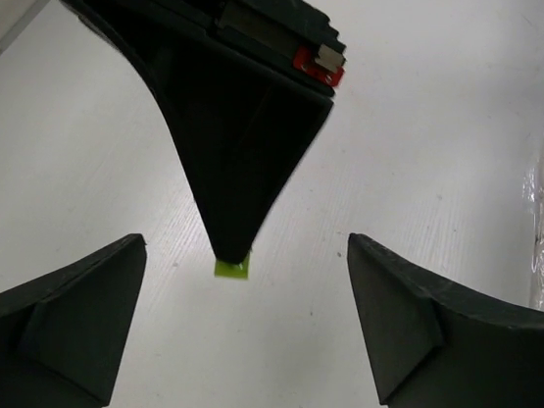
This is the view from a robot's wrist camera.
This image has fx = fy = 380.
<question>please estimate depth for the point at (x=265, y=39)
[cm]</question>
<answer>12.7 centimetres.</answer>
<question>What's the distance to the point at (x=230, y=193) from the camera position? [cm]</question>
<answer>14.9 centimetres.</answer>
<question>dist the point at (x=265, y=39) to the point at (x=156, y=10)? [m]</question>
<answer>0.035 metres.</answer>
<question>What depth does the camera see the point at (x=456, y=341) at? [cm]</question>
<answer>7.1 centimetres.</answer>
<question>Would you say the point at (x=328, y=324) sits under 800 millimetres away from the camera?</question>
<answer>Yes.</answer>
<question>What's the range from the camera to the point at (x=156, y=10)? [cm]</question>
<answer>11.6 centimetres.</answer>
